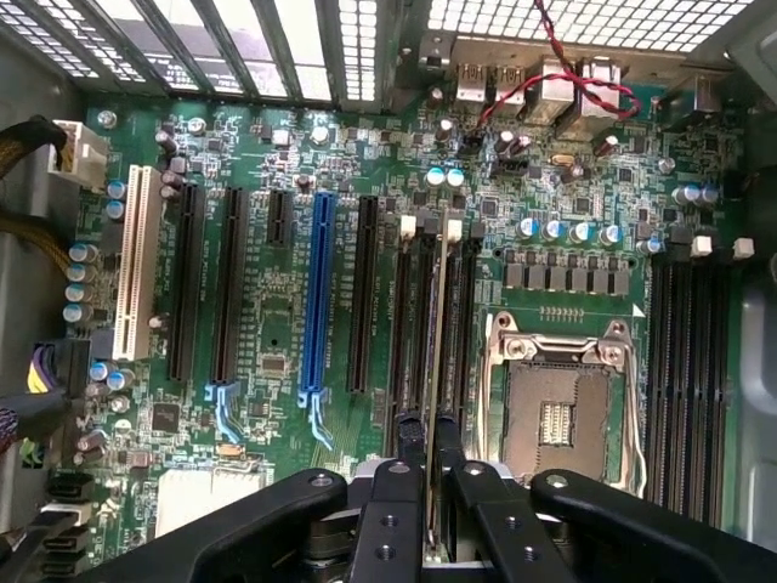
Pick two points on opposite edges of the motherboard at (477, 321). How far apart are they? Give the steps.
Actual span ≈ 31.1 cm
Endpoints: (69, 330), (727, 317)
Span in the image = sqrt((727 - 69)^2 + (330 - 317)^2) = 658 px
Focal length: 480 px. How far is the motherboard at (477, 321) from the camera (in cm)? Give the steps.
Depth = focal length * actual span / span in the image = 480 * 31.1 / 658 = 22.7 cm
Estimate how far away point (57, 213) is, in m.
0.21
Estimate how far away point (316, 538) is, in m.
0.10
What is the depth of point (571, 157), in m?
0.23
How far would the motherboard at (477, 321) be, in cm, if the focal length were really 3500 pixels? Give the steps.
Depth = focal length * actual span / span in the image = 3500 * 31.1 / 658 = 165.4 cm
